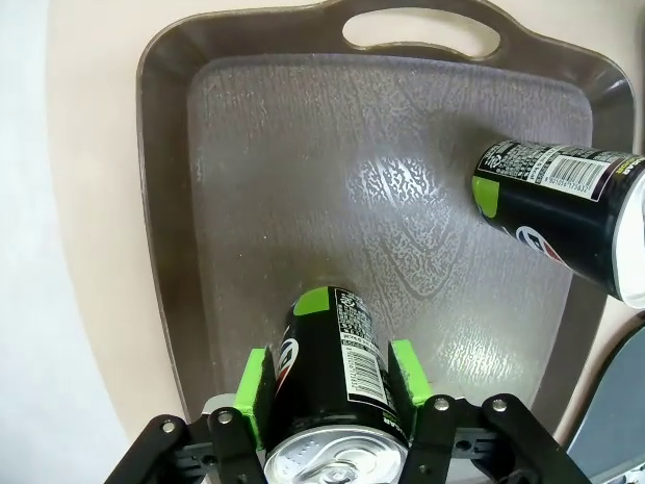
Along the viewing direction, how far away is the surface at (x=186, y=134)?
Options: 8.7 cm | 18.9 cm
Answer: 18.9 cm
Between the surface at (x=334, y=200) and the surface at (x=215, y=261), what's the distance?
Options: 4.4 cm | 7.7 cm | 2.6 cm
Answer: 7.7 cm
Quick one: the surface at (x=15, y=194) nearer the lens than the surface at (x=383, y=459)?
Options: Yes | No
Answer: No
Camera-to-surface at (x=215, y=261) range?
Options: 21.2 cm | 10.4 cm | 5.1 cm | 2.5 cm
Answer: 21.2 cm
